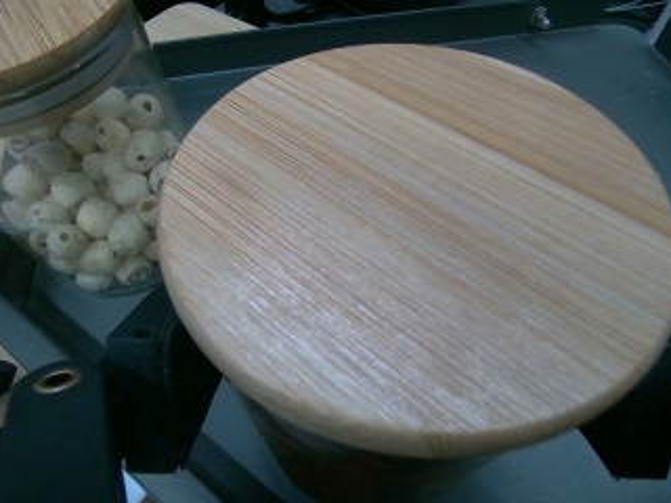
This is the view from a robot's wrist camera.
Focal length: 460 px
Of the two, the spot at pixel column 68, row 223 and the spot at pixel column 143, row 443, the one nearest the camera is the spot at pixel column 143, row 443.
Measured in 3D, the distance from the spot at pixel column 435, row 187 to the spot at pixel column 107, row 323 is 144 mm.
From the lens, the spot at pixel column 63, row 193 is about 131 mm away.
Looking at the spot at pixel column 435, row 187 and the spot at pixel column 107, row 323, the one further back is the spot at pixel column 107, row 323.
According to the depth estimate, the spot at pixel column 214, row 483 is 132 mm from the camera.
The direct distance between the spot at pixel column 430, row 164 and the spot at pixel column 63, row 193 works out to 113 mm.
